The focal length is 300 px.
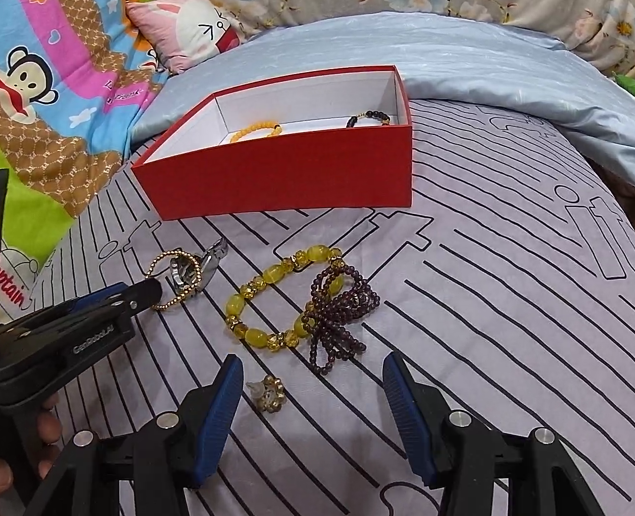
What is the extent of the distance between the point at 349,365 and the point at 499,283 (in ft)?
0.335

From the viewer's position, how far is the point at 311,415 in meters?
0.134

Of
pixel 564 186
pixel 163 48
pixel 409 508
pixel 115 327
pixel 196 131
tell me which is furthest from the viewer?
pixel 163 48

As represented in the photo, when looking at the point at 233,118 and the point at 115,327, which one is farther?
the point at 233,118

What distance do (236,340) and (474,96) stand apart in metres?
0.398

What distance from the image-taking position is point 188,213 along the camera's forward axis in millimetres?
255

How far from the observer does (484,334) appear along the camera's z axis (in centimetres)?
14.2

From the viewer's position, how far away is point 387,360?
0.111 metres

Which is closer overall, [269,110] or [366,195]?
[366,195]

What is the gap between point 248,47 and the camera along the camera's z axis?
78.3 centimetres

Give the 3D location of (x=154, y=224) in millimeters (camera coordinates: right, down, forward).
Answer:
(-160, -36, 270)

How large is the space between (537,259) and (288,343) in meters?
0.168

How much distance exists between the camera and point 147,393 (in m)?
0.154

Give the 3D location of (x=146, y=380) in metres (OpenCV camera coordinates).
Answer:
(-0.110, 0.076, 0.161)

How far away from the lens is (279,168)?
0.677 ft

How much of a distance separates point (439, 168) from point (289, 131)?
0.601ft

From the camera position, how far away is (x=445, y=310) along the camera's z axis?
157mm

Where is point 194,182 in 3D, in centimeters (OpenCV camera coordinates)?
(-9.8, -6.3, 22.6)

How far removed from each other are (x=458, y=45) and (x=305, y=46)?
0.356 meters

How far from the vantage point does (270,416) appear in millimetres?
137

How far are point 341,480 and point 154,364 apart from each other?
13.4cm

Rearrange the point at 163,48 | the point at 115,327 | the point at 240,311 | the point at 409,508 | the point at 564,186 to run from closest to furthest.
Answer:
the point at 409,508, the point at 115,327, the point at 240,311, the point at 564,186, the point at 163,48

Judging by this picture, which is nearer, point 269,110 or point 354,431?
point 354,431
